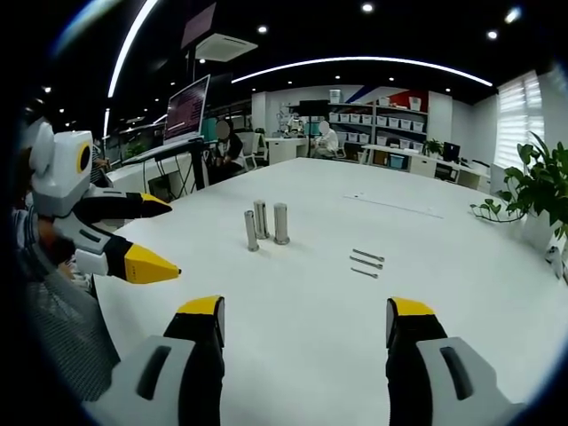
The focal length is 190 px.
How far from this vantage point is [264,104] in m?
5.188

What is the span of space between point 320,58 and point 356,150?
2.594m

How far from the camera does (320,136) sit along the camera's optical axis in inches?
150.17

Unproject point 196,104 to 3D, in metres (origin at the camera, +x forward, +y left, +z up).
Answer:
(0.527, 0.362, 0.412)

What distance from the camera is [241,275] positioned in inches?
9.17

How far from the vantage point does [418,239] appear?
30.6 cm

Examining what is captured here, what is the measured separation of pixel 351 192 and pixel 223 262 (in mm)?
423

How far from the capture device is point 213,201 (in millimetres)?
473

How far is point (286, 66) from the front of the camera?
3.480 meters

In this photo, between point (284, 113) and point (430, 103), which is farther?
point (284, 113)

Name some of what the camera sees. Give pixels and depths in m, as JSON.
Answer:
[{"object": "cotter pins", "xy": [365, 262], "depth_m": 0.257}, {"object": "metal pins", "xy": [261, 220], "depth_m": 0.305}]

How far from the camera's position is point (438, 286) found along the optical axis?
0.635 feet

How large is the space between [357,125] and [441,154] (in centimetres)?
263.6

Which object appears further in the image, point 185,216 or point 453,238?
point 185,216

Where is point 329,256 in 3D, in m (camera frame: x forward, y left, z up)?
(0.273, -0.051, -0.059)

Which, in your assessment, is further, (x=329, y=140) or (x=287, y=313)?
(x=329, y=140)

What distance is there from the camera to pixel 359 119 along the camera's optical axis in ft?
14.120

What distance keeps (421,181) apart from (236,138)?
2178 mm
